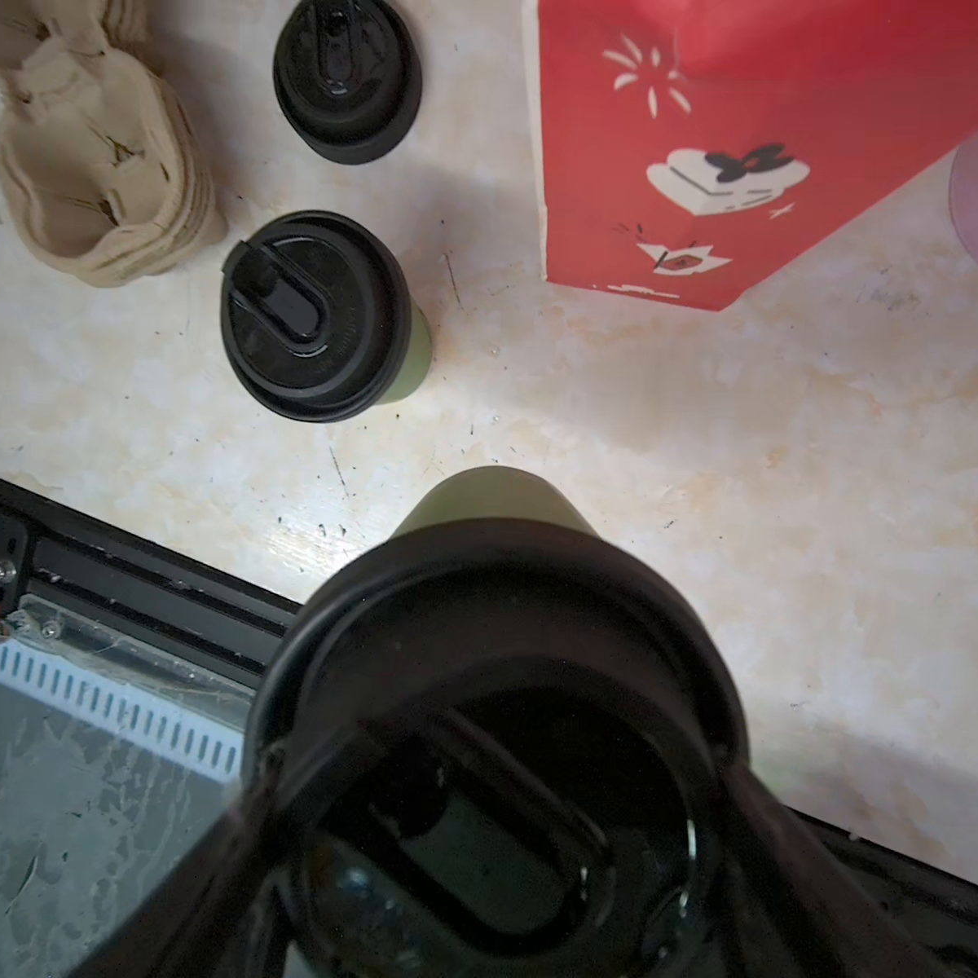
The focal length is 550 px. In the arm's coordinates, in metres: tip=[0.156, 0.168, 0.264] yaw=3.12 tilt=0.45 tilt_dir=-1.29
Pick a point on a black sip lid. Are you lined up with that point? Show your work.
Black sip lid: pixel (349, 69)
Where the gripper would land: (555, 532)
Offset right in the image ≈ -0.121 m
Offset up in the image ≈ 0.259 m
Image right, in the arm's axes = (cos(yaw), sin(yaw)) = (cos(3.12), sin(3.12)) = (-1.000, 0.022)
Image up, in the arm's axes = (-sin(yaw), cos(yaw)) = (-0.022, -1.000)
Move = offset right * image right + offset up * image up = -0.121 * (-1.000, 0.022) + 0.259 * (-0.022, -1.000) = (0.115, -0.262) m
Goal = tip + move = (0.156, 0.168) + (0.115, -0.262) = (0.271, -0.094) m
Length of the move = sqrt(0.115^2 + (-0.262)^2) = 0.286 m
Lined up (within 0.02 m)? 0.286 >= 0.02, so no
